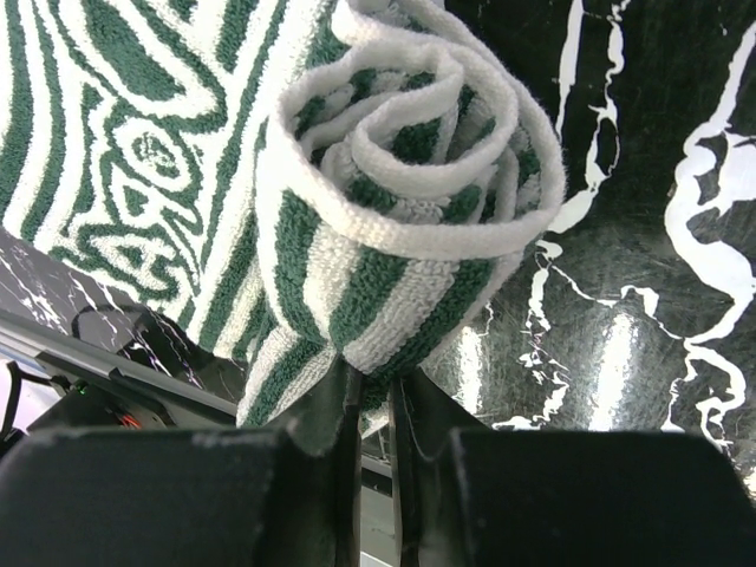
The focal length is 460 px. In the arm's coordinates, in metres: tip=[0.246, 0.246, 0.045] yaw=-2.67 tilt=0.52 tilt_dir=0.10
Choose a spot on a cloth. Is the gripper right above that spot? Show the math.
Cloth: pixel (315, 180)
Where the gripper would land: (424, 284)
Gap right in the picture ~ -0.003 m
Gap up in the picture ~ 0.067 m
Picture right, in the arm's axes = (cos(yaw), sin(yaw)) = (cos(-2.67), sin(-2.67)) = (-0.891, -0.454)
Picture up, in the arm's axes = (-sin(yaw), cos(yaw)) = (0.454, -0.891)
Move = gap right * picture right + gap up * picture up = -0.003 * (-0.891, -0.454) + 0.067 * (0.454, -0.891) = (0.033, -0.058) m
New position = tip + move = (0.246, 0.246) + (0.033, -0.058) = (0.279, 0.188) m
Length of the move = sqrt(0.033**2 + (-0.058)**2) = 0.067 m
Lined up (within 0.02 m)? 0.067 >= 0.02, so no
